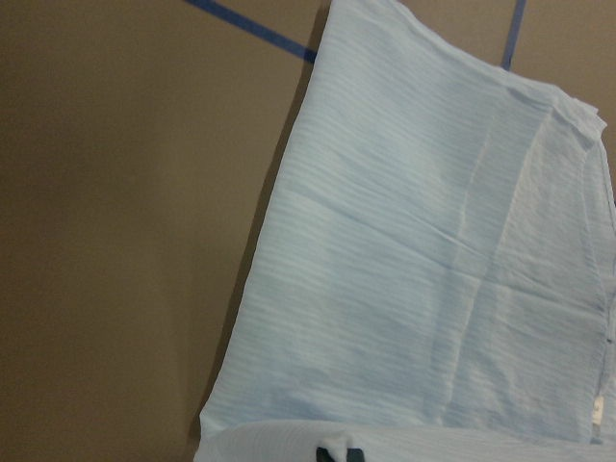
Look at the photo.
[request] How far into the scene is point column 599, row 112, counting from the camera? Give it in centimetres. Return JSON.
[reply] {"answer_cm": 43}
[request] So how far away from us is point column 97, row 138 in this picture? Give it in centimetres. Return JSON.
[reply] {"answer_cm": 30}
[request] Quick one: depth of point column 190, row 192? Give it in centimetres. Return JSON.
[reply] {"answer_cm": 31}
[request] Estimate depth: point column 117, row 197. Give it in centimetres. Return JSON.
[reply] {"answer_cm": 30}
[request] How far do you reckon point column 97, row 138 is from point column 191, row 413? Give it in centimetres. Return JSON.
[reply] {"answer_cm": 20}
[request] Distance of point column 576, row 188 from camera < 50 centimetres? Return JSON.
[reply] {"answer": true}
